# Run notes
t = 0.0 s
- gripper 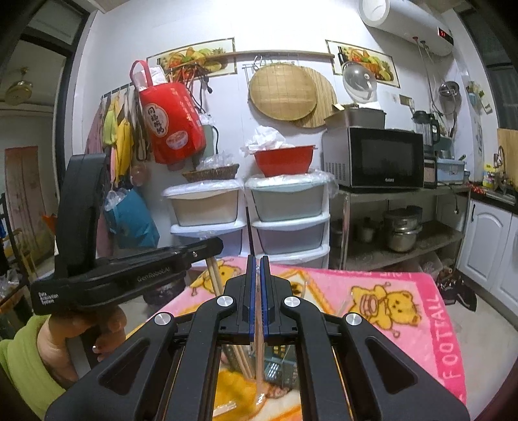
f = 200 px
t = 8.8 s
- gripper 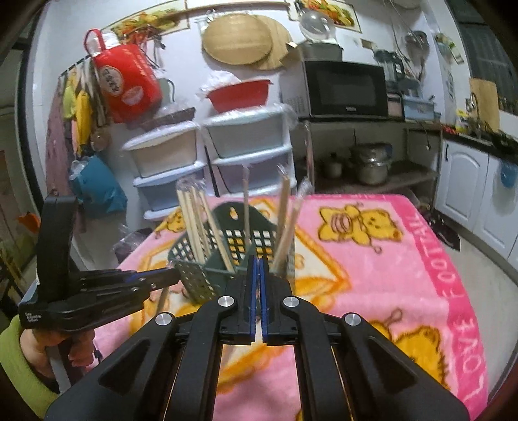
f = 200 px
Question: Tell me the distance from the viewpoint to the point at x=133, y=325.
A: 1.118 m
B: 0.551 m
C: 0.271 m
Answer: C

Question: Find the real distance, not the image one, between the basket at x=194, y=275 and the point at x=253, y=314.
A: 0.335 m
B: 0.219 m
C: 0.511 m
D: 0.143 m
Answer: B

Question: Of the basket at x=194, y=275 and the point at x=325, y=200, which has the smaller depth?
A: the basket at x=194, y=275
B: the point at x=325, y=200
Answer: A

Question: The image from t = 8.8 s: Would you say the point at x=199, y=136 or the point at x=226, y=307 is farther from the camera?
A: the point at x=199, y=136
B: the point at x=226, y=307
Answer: A

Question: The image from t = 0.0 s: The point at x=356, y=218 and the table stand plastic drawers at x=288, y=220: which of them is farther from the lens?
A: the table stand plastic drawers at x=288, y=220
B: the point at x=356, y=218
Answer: B

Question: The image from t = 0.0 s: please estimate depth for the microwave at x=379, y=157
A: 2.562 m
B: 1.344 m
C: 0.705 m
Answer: C

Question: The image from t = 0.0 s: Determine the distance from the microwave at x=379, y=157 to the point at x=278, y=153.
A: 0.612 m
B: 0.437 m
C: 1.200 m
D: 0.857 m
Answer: B

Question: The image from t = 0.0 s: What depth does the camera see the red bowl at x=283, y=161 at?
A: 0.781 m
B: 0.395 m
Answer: A

